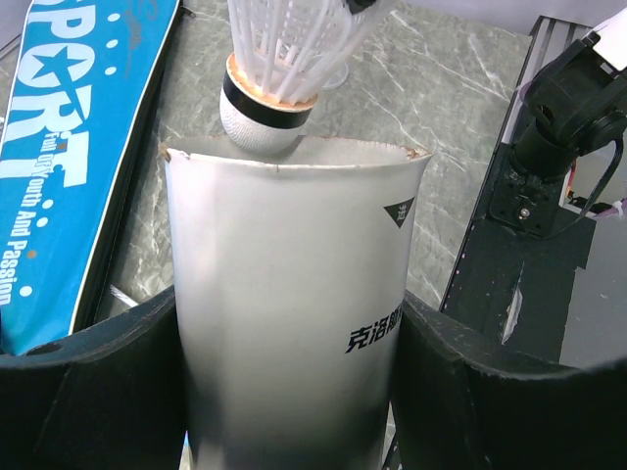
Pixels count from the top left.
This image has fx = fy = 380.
[INFO] viewer distance to pixel (370, 434): 10.2 cm
[INFO] viewer distance to pixel (444, 254): 41.8 cm
[INFO] viewer distance to pixel (445, 97): 52.2 cm
